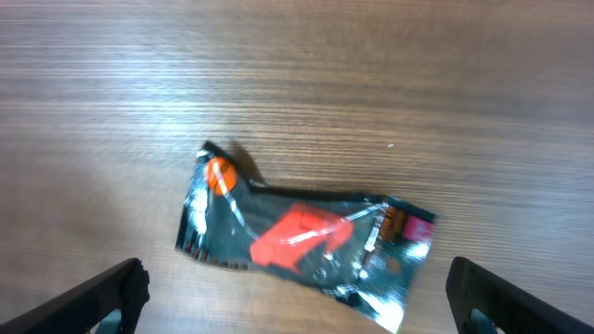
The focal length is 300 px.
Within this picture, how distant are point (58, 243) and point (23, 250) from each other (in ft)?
0.086

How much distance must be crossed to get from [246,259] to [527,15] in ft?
0.703

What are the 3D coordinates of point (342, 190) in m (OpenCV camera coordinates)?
(0.028, 0.014, 0.188)

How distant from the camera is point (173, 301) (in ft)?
0.672

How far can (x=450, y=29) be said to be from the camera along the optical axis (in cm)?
17.2

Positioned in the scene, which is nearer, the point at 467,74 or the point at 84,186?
the point at 467,74

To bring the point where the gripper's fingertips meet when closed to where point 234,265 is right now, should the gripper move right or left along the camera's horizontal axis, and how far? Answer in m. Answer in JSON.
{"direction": "left", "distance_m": 0.038}

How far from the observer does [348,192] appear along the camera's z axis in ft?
0.604

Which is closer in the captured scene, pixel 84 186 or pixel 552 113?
pixel 552 113

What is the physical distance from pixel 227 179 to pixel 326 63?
89 mm

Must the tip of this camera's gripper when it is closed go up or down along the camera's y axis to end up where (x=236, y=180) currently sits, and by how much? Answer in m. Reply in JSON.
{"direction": "up", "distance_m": 0.027}

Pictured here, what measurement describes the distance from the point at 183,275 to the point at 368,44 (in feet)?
0.620

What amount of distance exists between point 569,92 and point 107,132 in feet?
0.924

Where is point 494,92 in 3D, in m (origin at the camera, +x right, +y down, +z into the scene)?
(0.115, -0.044, 0.174)

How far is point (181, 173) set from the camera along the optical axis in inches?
7.61

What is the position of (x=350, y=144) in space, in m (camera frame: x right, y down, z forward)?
(0.032, -0.014, 0.184)

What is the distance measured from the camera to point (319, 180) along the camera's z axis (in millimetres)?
188

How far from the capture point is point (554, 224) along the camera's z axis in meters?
0.182

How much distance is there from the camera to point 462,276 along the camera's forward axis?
0.284 feet

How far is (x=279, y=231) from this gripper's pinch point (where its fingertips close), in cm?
7.9

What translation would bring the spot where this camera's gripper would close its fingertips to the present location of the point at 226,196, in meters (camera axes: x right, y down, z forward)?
(-0.039, -0.018, 0.074)

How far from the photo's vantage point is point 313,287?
7.38 inches

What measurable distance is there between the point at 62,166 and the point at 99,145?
0.102 ft

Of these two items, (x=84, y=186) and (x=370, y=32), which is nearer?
(x=370, y=32)

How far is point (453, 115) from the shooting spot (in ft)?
0.583
